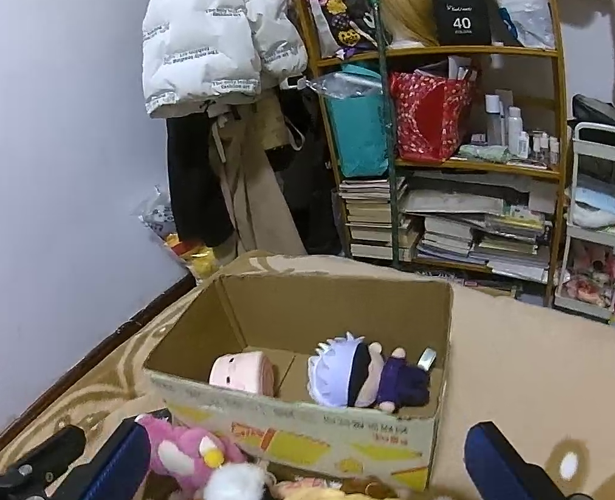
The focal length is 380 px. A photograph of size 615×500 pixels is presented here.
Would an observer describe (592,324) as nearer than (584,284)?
Yes

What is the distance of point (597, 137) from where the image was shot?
0.680 metres

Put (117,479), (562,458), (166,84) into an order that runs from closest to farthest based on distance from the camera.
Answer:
1. (117,479)
2. (562,458)
3. (166,84)

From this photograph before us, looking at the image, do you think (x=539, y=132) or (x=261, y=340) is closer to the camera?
(x=261, y=340)

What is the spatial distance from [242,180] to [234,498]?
3.498 ft

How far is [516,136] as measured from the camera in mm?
915

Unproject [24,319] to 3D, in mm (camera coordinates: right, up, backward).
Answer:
(-921, -177, -951)

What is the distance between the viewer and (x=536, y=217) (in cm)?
94.9

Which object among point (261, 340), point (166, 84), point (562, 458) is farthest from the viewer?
point (166, 84)

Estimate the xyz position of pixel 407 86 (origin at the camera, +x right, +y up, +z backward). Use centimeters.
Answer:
(26.4, 45.2, -92.6)

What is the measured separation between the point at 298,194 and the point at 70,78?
2.951 ft

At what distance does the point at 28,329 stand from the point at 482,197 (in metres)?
1.479

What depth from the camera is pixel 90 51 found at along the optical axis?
1005 millimetres

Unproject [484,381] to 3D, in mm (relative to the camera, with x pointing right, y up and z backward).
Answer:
(186, -130, -342)

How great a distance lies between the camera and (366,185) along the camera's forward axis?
43.62 inches

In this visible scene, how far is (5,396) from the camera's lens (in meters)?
0.883

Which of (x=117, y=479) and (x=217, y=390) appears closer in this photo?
(x=117, y=479)

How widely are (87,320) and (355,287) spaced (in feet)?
3.813

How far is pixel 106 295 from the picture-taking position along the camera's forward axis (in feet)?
3.931

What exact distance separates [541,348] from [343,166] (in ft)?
2.747

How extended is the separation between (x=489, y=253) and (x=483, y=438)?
1.099 m

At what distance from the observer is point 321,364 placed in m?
0.335

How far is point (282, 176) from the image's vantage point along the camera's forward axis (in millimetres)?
1238
